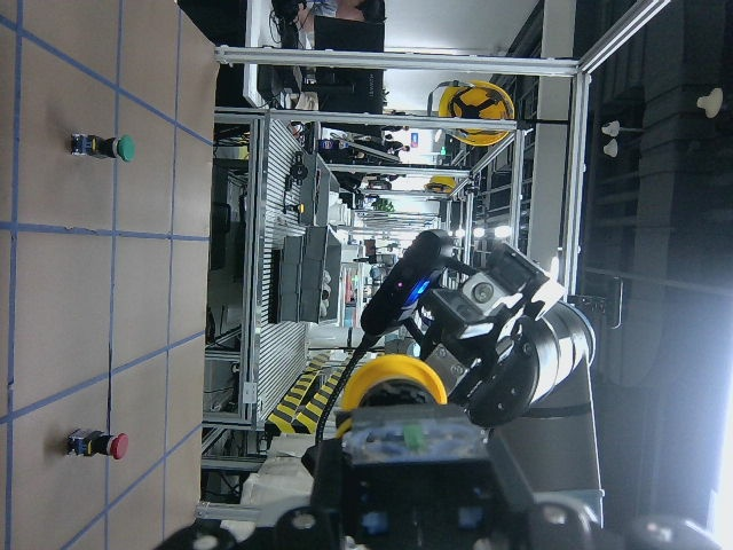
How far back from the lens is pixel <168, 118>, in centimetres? 108.3 centimetres
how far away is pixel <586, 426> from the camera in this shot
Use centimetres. 40.9 centimetres
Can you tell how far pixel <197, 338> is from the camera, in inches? 51.7 inches
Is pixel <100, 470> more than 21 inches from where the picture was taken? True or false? True
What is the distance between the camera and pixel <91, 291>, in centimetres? 83.5 centimetres
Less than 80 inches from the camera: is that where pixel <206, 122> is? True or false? True
